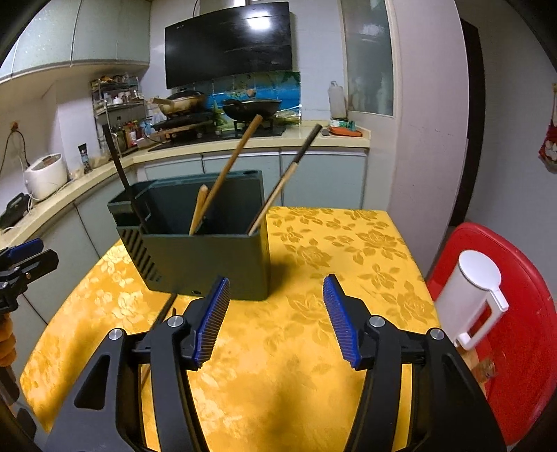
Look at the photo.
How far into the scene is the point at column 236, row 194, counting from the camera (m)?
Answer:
The camera is 0.250 metres from the point at column 236, row 194.
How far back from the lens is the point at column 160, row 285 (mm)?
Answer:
I'd say 295 millimetres.
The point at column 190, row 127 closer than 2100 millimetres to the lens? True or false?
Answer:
True
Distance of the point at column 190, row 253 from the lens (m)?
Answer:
Close to 0.248 metres.
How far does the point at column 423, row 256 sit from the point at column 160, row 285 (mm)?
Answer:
About 950 millimetres apart.
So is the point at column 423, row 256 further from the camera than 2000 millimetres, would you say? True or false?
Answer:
False
